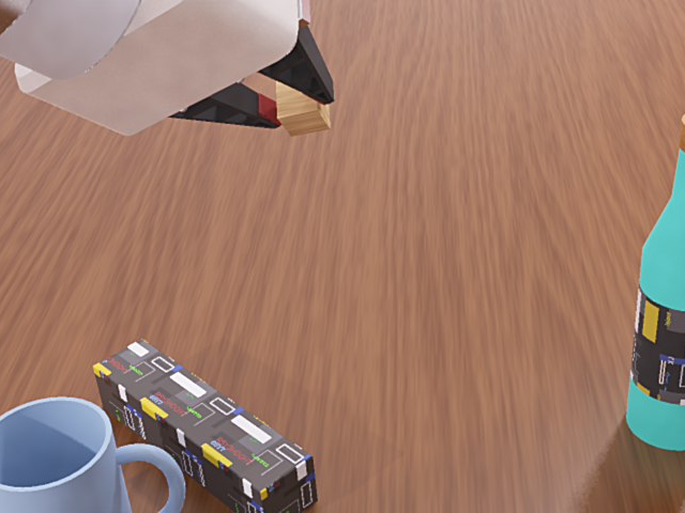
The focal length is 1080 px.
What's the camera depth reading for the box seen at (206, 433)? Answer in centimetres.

approximately 71.5cm

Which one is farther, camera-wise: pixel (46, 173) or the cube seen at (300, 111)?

pixel (46, 173)

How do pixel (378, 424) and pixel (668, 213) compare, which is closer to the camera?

pixel (668, 213)

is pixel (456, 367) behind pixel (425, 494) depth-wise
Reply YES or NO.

YES

